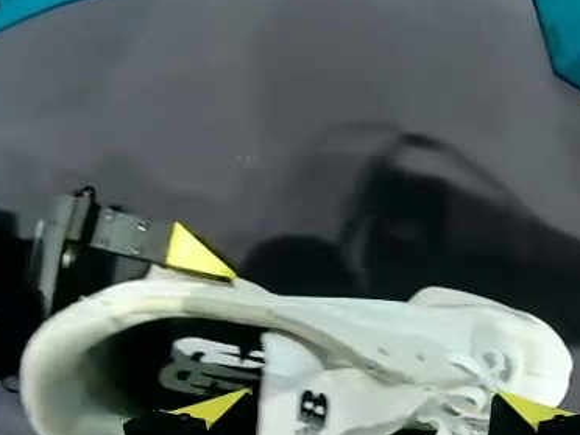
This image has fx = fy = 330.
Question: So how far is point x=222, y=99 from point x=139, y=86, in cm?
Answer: 7.0

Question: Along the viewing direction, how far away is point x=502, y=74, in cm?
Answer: 24.1

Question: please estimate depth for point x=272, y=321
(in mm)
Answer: 104

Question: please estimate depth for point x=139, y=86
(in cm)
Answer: 21.6

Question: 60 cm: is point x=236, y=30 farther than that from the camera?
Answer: no

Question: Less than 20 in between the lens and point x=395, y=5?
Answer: yes

